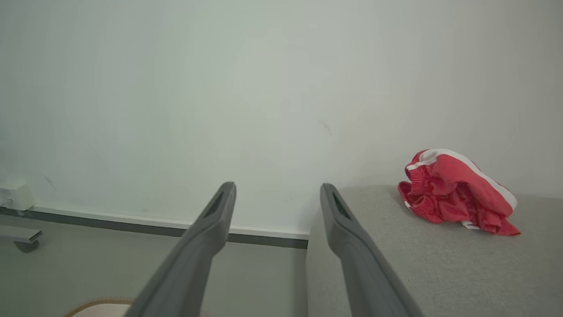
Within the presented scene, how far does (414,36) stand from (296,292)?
0.700 metres

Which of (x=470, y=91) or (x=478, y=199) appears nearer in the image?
(x=478, y=199)

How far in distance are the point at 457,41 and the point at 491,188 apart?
1.200ft

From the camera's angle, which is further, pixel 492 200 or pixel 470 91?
pixel 470 91

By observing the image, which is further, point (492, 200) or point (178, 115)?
point (178, 115)

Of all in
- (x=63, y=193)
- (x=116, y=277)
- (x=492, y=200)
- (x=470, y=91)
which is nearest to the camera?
(x=492, y=200)

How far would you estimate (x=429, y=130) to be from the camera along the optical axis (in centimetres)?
54.6

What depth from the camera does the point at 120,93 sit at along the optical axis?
554 millimetres

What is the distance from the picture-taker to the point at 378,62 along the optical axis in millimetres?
487

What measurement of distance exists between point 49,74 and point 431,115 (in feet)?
3.293

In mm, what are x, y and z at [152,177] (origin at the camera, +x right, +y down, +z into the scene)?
(-397, 4, 663)

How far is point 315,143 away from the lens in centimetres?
58.3

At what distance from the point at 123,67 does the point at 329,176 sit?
60.8 centimetres

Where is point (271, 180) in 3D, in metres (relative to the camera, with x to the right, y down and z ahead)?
(-0.030, 0.014, 0.645)

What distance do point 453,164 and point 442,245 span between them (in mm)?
117

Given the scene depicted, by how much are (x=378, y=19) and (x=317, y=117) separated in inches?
9.61

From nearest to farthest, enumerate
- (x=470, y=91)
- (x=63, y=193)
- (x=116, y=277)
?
(x=470, y=91) < (x=116, y=277) < (x=63, y=193)

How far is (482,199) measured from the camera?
0.292 m

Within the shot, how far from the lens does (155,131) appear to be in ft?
1.956

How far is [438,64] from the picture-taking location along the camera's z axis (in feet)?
1.570

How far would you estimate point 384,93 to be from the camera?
515mm

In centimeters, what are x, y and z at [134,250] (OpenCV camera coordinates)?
(-48.0, 24.4, 69.3)

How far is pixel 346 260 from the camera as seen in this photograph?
0.077m
